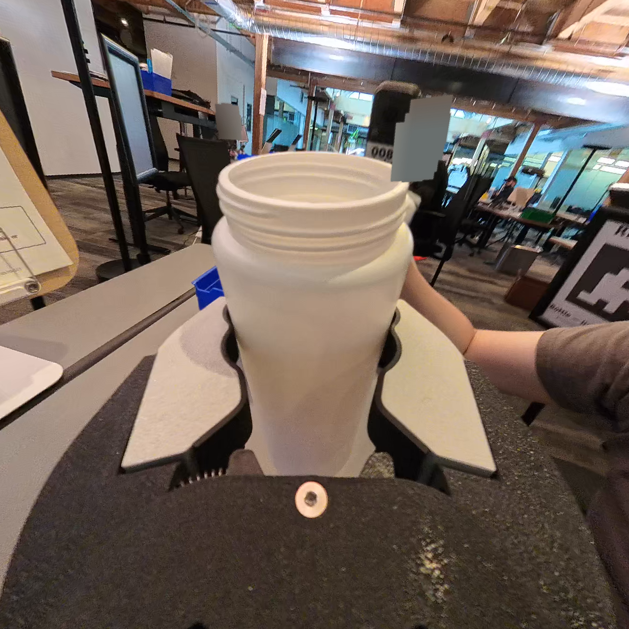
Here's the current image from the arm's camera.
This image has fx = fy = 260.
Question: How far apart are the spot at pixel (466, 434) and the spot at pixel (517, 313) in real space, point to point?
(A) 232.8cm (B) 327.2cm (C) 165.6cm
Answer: (B) 327.2cm

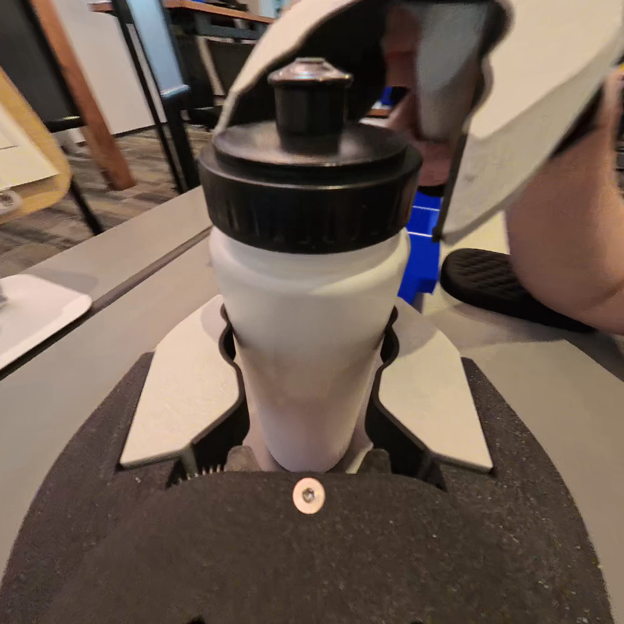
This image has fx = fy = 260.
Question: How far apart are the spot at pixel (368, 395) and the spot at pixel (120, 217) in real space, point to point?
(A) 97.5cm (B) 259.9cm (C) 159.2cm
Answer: (B) 259.9cm

